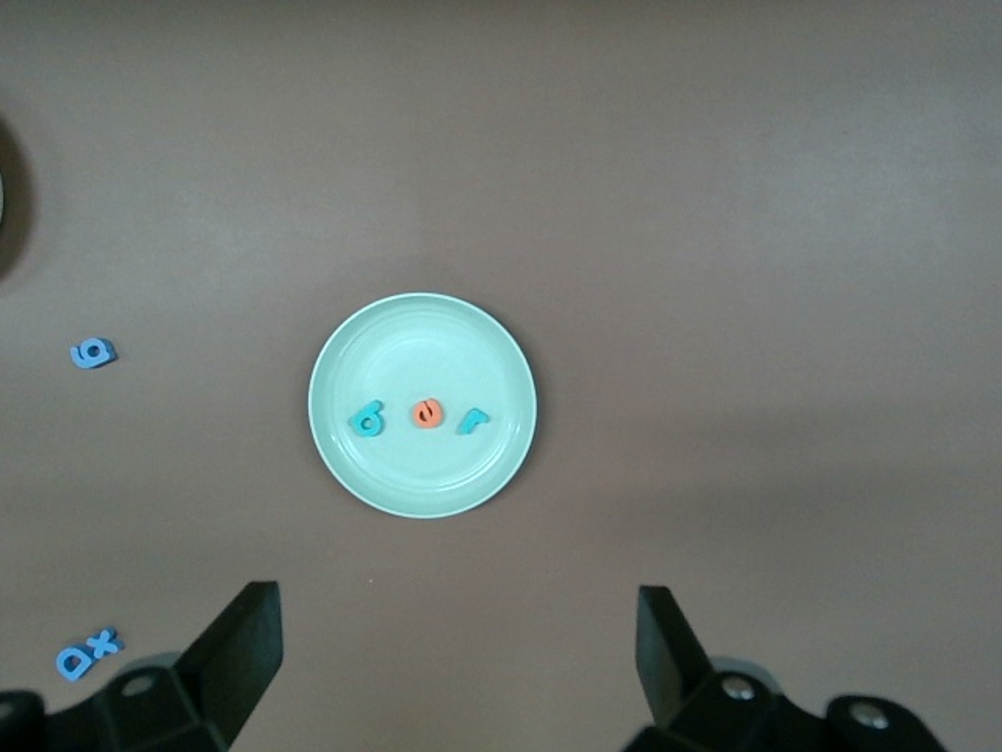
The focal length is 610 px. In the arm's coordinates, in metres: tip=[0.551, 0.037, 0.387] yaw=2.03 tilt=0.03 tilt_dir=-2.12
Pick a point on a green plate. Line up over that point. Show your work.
Green plate: at (412, 348)
Going straight down, the gripper lands at: (495, 406)
Gap right in the picture ≈ -0.074 m
Gap up in the picture ≈ 0.053 m
Picture right, in the arm's axes = (cos(yaw), sin(yaw)) = (cos(2.03), sin(2.03)) = (-0.443, 0.896)
Picture up, in the arm's axes = (-sin(yaw), cos(yaw)) = (-0.896, -0.443)
Move = gap right * picture right + gap up * picture up = -0.074 * (-0.443, 0.896) + 0.053 * (-0.896, -0.443) = (-0.015, -0.090) m
Goal = tip + move = (0.551, 0.037) + (-0.015, -0.090) = (0.536, -0.053) m
Length of the move = sqrt((-0.015)^2 + (-0.090)^2) = 0.091 m
Lined up already (within 0.02 m)? 0.091 >= 0.02, so no
